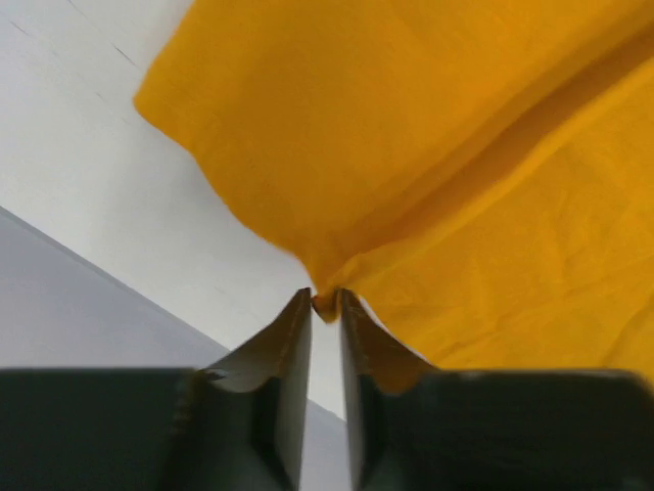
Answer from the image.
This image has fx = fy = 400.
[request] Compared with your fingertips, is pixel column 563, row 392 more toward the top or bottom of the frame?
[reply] Pixel column 563, row 392 is nearer the bottom of the frame than the fingertips.
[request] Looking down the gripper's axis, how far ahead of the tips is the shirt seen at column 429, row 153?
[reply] 4.0 centimetres more.
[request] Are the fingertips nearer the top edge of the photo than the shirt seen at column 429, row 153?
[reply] No.
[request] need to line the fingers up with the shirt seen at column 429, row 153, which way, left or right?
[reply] Hmm, right.
